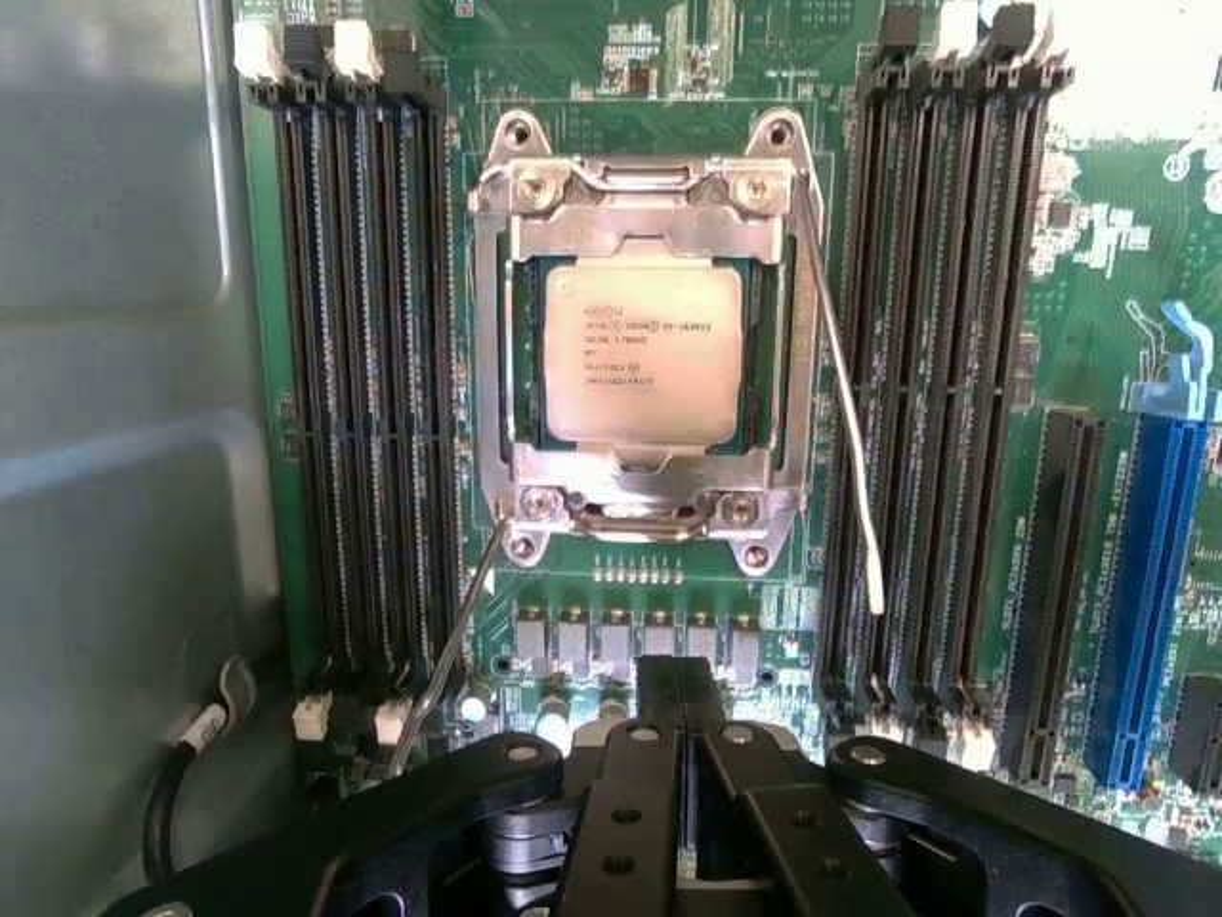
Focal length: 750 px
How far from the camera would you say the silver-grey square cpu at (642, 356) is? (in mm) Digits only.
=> 163
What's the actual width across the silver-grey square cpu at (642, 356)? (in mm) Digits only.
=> 43
